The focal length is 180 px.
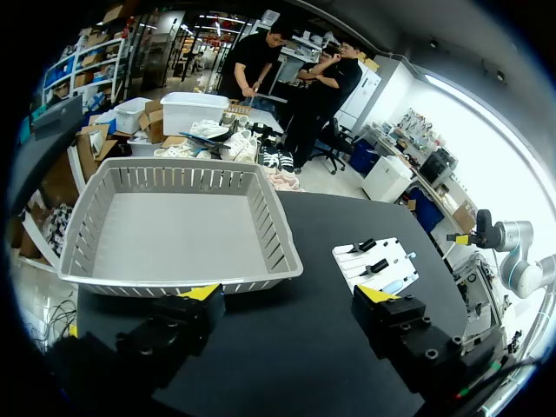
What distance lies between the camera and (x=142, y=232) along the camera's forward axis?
24.0 cm

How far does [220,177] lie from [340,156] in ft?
10.875

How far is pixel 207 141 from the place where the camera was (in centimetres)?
73.4

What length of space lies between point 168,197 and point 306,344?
1.196 ft

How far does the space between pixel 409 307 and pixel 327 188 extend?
224.7 centimetres

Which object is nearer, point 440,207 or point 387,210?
point 387,210

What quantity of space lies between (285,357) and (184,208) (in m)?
0.310

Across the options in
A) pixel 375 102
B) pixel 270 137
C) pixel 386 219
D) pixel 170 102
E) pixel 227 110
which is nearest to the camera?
pixel 386 219

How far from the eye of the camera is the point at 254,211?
1.186 ft

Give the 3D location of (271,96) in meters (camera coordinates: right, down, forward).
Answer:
(-0.307, -1.951, 2.456)

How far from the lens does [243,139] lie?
2.843ft

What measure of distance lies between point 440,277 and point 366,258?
0.455m

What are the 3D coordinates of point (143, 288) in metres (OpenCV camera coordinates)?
(-0.160, 0.076, 0.141)

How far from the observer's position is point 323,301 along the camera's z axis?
11.73 inches

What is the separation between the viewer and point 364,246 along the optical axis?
40.1 cm

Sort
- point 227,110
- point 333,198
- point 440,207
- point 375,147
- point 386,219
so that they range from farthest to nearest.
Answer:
1. point 375,147
2. point 440,207
3. point 227,110
4. point 386,219
5. point 333,198

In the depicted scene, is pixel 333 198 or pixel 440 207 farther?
pixel 440 207

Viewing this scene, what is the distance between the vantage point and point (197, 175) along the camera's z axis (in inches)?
12.59

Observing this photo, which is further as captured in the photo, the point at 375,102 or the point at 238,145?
the point at 375,102

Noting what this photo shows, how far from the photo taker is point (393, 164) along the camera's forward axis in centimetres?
211.0

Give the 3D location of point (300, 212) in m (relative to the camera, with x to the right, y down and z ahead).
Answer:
(0.023, -0.015, 0.441)

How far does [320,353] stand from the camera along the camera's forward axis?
0.227 metres

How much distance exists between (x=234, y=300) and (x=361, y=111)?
3.908 metres
